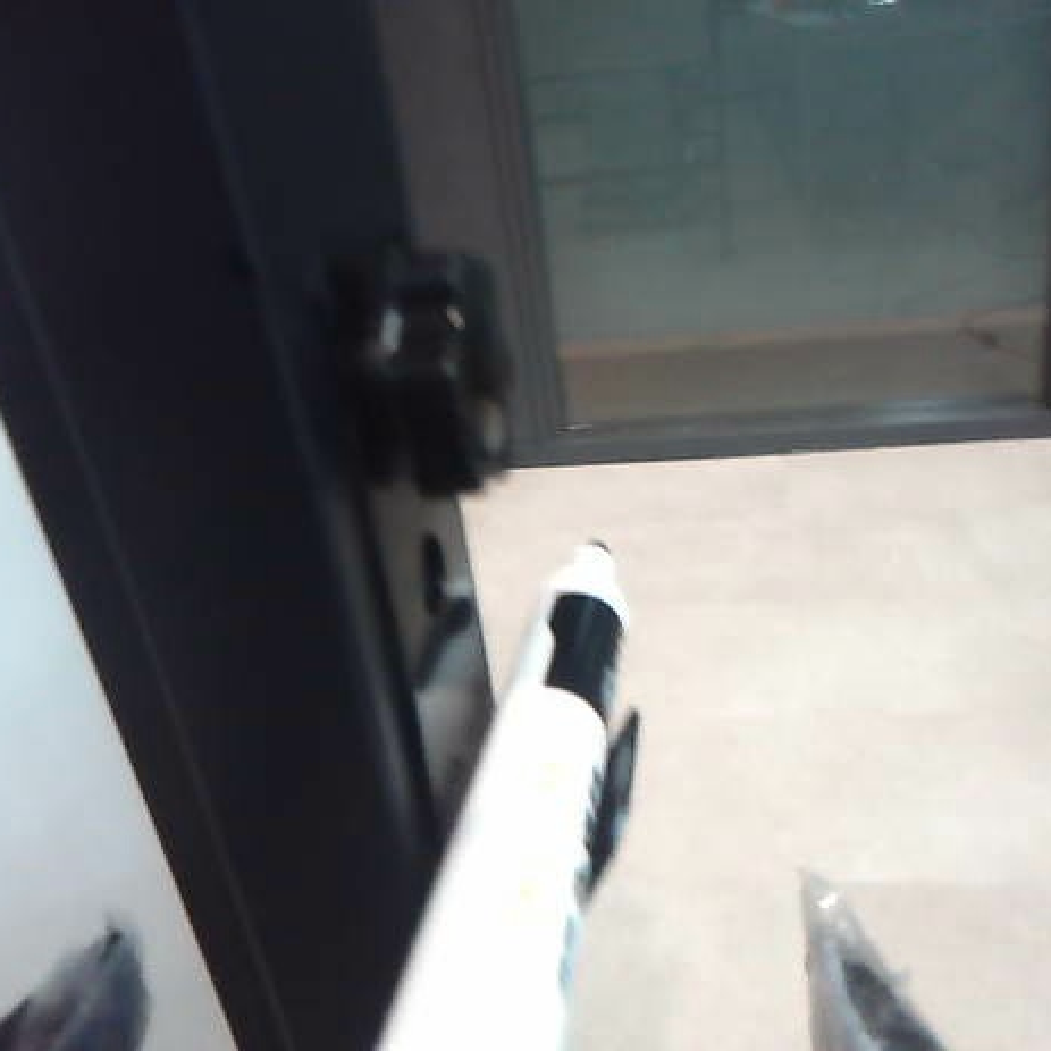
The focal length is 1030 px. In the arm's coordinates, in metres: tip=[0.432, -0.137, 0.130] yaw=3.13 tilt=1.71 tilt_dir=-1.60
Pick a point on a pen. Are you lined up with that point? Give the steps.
Pen: pixel (516, 861)
Spot straight below the gripper: (472, 943)
Offset right in the picture ~ 0.004 m
Offset up in the picture ~ 0.007 m
Picture right, in the arm's axes = (cos(yaw), sin(yaw)) = (cos(3.13), sin(3.13)) = (-1.000, 0.012)
Picture up, in the arm's axes = (-sin(yaw), cos(yaw)) = (-0.012, -1.000)
Move = offset right * picture right + offset up * picture up = 0.004 * (-1.000, 0.012) + 0.007 * (-0.012, -1.000) = (-0.004, -0.007) m
New position = tip + move = (0.432, -0.137) + (-0.004, -0.007) = (0.428, -0.144) m
Length of the move = sqrt((-0.004)**2 + (-0.007)**2) = 0.008 m
Lined up (within 0.02 m)? 0.008 < 0.02, so yes
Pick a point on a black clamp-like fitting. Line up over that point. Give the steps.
Black clamp-like fitting: pixel (425, 366)
Spot straight below the gripper: (472, 943)
Offset right in the picture ~ 0.001 m
Offset up in the picture ~ 0.014 m
Picture right, in the arm's axes = (cos(yaw), sin(yaw)) = (cos(3.13), sin(3.13)) = (-1.000, 0.012)
Picture up, in the arm's axes = (-sin(yaw), cos(yaw)) = (-0.012, -1.000)
Move = offset right * picture right + offset up * picture up = 0.001 * (-1.000, 0.012) + 0.014 * (-0.012, -1.000) = (-0.001, -0.014) m
New position = tip + move = (0.432, -0.137) + (-0.001, -0.014) = (0.431, -0.151) m
Length of the move = sqrt((-0.001)**2 + (-0.014)**2) = 0.014 m
Already lined up (within 0.02 m)? 0.014 < 0.02, so yes
